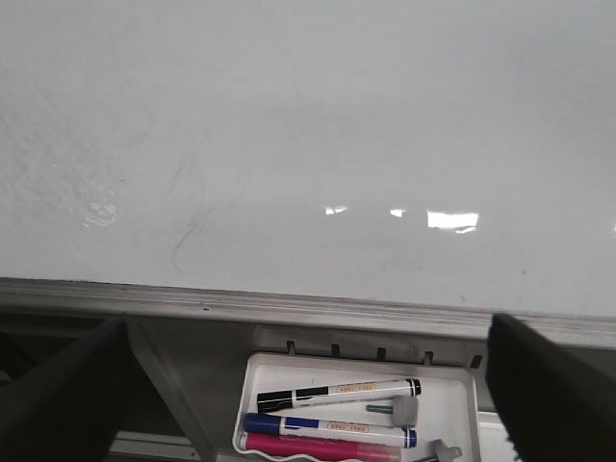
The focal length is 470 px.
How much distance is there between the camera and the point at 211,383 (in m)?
0.48

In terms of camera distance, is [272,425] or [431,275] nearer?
[431,275]

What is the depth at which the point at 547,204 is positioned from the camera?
0.889ft

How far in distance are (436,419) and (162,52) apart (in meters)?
0.35

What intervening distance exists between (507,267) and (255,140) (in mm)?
168

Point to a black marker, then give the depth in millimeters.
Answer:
(338, 393), 407 millimeters

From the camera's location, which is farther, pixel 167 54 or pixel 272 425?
pixel 272 425

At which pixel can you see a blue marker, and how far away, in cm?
(327, 428), 38.9 cm

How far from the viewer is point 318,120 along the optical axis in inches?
11.15

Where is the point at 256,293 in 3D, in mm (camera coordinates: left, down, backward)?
(35, 46, -299)

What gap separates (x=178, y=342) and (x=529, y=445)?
369 millimetres

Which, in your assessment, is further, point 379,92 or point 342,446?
point 342,446

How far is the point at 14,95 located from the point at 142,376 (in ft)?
0.96

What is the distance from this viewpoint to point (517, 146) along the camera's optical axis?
0.27 m

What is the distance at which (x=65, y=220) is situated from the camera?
0.31 metres

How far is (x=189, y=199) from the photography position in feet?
0.98

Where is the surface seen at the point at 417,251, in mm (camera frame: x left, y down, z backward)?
(-63, 19, -283)

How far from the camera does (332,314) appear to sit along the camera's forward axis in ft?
0.95

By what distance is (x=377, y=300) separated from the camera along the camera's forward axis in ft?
0.95
